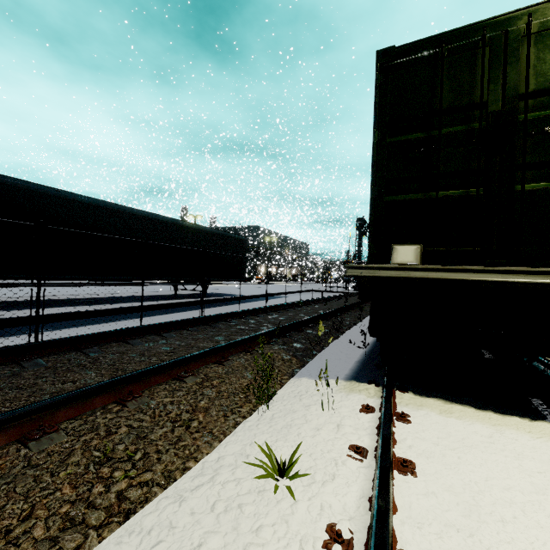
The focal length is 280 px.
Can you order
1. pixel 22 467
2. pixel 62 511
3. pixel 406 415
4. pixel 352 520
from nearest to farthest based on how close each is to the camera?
pixel 352 520, pixel 62 511, pixel 22 467, pixel 406 415

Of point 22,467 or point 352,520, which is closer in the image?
point 352,520

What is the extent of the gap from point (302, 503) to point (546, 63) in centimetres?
435

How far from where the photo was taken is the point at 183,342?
507 centimetres

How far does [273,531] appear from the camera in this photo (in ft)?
4.36

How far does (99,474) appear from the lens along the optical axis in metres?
1.79

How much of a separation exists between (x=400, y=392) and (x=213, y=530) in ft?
7.82

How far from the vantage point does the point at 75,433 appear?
2.10m

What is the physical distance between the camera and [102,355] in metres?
4.09

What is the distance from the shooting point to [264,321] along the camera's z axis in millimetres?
7766

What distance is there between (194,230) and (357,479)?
1320 centimetres

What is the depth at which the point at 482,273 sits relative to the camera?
2.51 m

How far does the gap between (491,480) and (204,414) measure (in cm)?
224

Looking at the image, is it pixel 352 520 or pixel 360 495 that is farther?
pixel 360 495

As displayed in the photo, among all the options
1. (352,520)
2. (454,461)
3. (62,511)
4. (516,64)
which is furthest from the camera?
(516,64)

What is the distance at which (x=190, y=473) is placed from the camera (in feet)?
6.13

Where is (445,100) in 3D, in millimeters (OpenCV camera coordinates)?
(1918, -1966, 3092)

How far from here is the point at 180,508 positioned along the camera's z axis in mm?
1532

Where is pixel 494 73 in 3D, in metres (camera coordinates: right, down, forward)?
(2.30, -2.12, 2.89)

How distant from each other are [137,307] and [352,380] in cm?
895

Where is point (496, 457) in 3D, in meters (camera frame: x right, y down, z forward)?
(1.60, 1.32, 1.99)

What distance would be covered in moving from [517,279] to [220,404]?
3.01 m

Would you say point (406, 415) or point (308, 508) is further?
point (406, 415)
